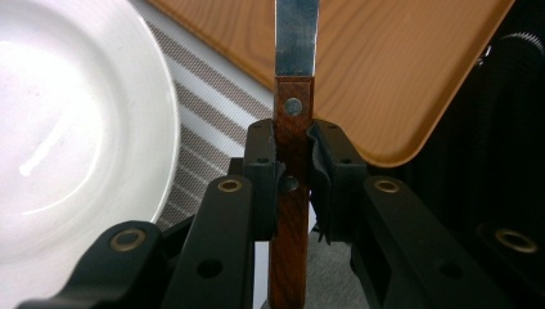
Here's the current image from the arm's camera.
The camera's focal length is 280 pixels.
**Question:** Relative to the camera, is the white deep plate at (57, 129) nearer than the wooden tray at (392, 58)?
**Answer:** Yep.

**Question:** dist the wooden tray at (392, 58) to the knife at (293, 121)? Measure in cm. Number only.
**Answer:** 15.4

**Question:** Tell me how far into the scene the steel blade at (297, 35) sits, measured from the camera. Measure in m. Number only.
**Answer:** 0.097

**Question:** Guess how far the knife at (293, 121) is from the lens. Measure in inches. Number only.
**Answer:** 4.1

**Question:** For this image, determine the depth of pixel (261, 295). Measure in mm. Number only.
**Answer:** 202

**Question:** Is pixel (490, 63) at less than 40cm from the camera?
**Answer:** Yep.

